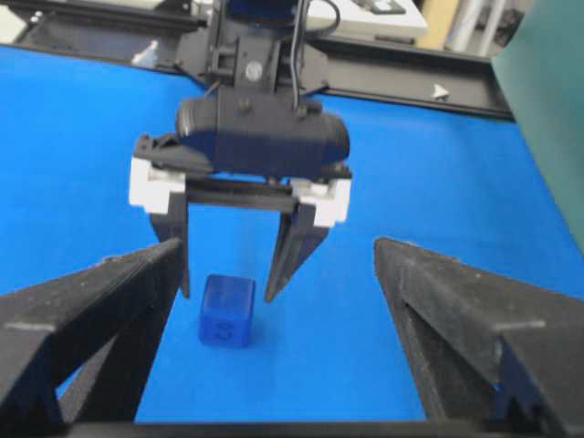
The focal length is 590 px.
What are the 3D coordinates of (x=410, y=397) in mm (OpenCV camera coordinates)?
(91, 127, 442)

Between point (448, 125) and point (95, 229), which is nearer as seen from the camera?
point (95, 229)

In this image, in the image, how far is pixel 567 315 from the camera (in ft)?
0.30

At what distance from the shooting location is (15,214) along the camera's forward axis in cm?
52.0

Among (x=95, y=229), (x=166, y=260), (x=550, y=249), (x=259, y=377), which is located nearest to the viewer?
(x=166, y=260)

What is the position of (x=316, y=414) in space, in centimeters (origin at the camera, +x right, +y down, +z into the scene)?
(2.0, 13.2, 41.9)

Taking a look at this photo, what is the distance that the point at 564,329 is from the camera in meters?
0.09

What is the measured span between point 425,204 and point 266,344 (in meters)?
0.26

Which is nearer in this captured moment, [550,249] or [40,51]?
[550,249]

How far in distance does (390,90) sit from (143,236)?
0.42m

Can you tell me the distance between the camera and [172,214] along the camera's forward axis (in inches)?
12.92

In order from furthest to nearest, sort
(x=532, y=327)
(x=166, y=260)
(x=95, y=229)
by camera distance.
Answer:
(x=95, y=229) → (x=166, y=260) → (x=532, y=327)

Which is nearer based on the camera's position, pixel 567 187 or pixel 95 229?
pixel 95 229

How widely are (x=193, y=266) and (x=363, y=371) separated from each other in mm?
167

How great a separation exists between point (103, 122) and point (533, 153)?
50.4cm

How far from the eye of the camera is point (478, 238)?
59.7 cm

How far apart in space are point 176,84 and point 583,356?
0.70 m

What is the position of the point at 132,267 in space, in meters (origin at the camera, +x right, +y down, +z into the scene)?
(-0.032, 0.008, 0.123)

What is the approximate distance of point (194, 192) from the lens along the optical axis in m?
0.34

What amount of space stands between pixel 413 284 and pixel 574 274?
1.707ft

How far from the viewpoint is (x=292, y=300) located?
495 millimetres

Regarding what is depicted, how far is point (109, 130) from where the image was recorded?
63.4 cm

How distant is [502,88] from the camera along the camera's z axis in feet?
2.69
